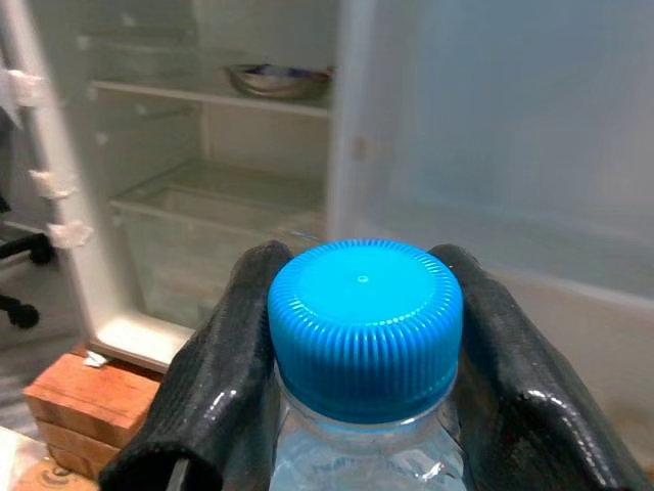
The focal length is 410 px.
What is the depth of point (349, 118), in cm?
25.2
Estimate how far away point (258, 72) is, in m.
0.507
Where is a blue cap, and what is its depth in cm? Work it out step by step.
Location: (366, 311)
Edge pixels: (271, 331), (461, 331)
Span in pixels = 461 − 271 = 190 px
Physical span ≈ 3.0 cm
Depth = focal length × physical span ÷ span in pixels = 410 × 3.0 ÷ 190 = 6.5 cm
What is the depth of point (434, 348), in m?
0.061
